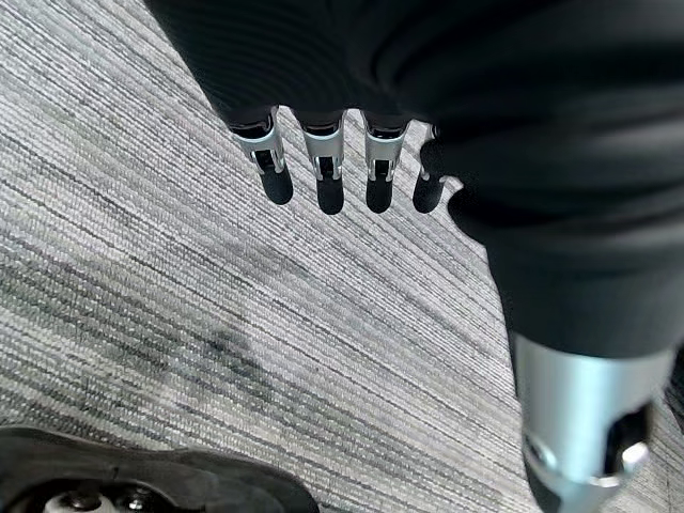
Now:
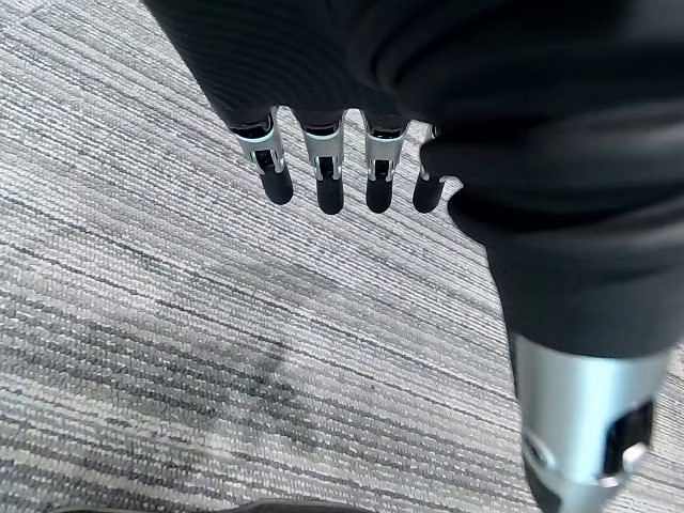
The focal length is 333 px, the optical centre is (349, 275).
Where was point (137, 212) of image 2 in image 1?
[126, 169]
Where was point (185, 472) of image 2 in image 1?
[131, 413]
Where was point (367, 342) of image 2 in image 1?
[320, 328]
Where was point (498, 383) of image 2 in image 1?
[432, 385]
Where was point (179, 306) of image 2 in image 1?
[150, 265]
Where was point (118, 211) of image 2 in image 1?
[108, 165]
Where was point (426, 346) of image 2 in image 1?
[374, 342]
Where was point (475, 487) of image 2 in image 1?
[389, 470]
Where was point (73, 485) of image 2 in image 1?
[28, 406]
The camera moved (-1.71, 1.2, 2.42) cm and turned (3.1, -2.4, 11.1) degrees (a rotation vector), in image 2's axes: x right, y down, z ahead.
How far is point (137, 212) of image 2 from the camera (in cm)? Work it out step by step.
In image 1: (126, 169)
Lens distortion: small
With the camera's turn undone = (126, 169) rotated by (-3.1, 2.4, -11.1) degrees = (134, 233)
Shift in y = 233 - 212 = 21 px
Pixels from centre = 233 - 275 = -42 px
Depth = (focal length * move down - pixels from centre * move ahead) / shift = (333 * 1.2 - (-42) * 2.42) / 21 = (399.6 - (-101.64)) / 21 = 501.24 / 21 = 23.9 cm
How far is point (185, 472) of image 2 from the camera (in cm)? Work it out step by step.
In image 1: (131, 413)
Lens distortion: small
With the camera's turn undone = (131, 413) rotated by (-3.1, 2.4, -11.1) degrees = (177, 469)
Shift in x = 177 - 185 = -8 px, too small to triangulate
Depth: about 19.3 cm
